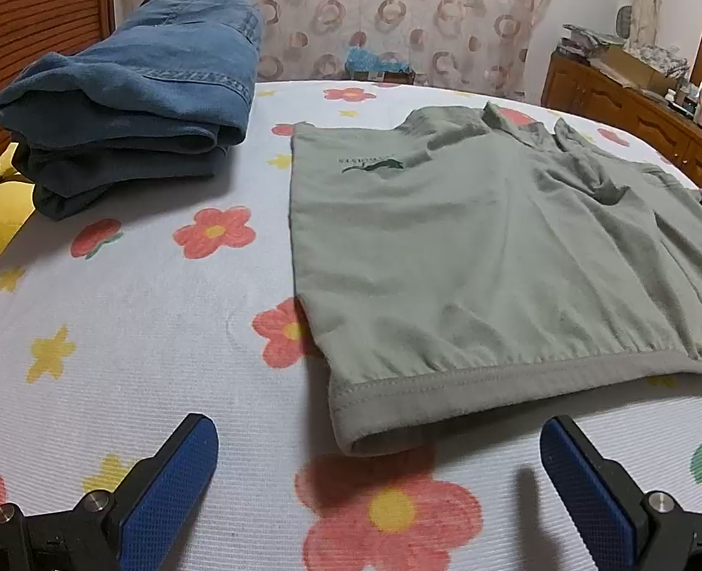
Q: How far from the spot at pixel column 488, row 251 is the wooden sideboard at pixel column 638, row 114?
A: 172.2 cm
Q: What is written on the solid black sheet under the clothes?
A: The sheet under the clothes isn't solid black; it is white with red and yellow flowers.
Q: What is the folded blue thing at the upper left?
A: folded denim clothing
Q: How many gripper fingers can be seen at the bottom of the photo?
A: two
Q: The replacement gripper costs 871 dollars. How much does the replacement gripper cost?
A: The replacement gripper costs 871 dollars.
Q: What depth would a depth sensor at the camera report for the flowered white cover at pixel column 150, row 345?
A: 13.5 cm
